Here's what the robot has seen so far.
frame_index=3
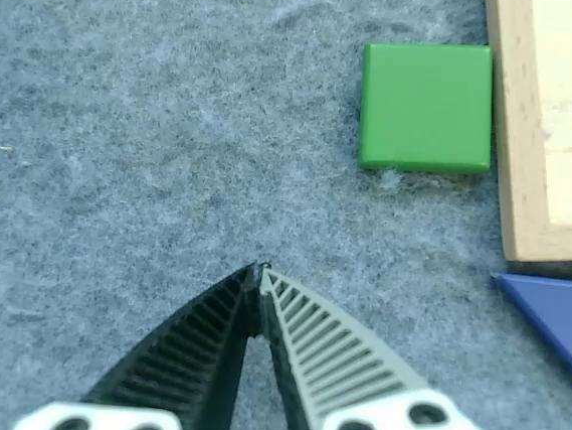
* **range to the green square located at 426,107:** 124 mm
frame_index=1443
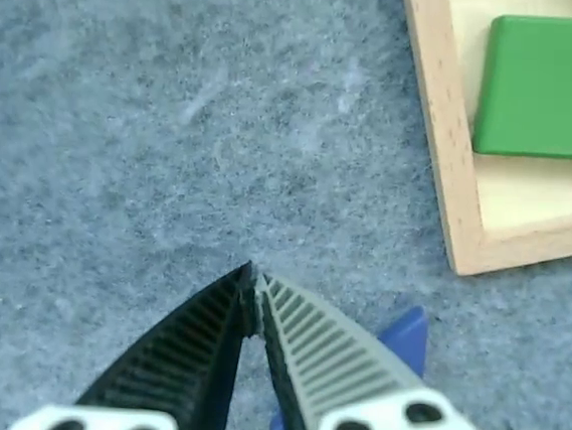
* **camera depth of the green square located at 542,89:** 119 mm
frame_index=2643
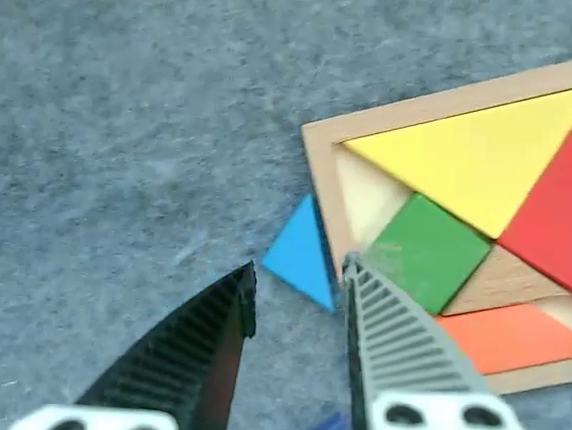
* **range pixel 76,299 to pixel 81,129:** 71 mm
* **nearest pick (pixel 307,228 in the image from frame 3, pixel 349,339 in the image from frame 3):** pixel 349,339 in the image from frame 3
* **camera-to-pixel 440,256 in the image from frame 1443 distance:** 140 mm
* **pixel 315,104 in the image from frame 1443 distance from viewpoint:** 133 mm
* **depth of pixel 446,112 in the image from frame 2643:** 171 mm
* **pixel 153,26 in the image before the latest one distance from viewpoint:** 131 mm
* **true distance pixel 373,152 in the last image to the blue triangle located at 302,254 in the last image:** 48 mm
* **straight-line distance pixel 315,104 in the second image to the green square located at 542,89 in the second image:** 59 mm
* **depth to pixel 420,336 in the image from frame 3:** 128 mm
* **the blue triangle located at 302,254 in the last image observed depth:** 179 mm
